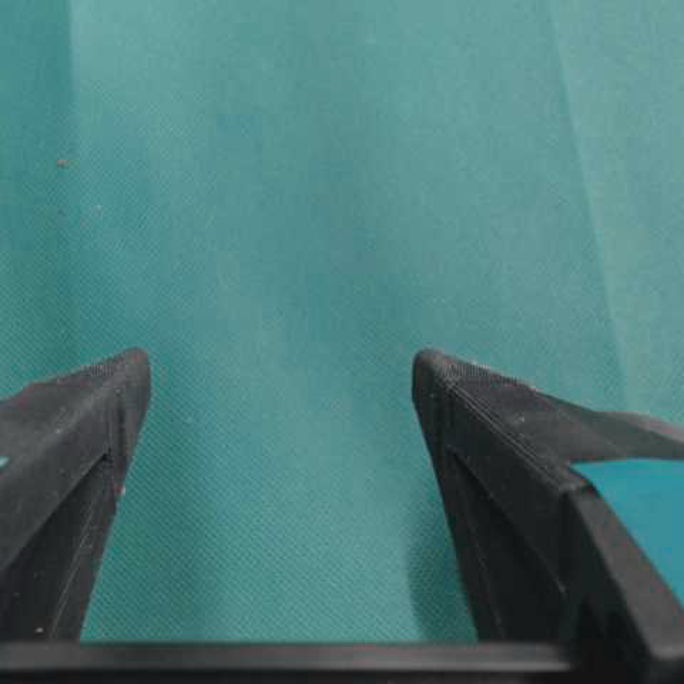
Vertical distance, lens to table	24.0 centimetres
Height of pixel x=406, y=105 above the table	0.0 centimetres
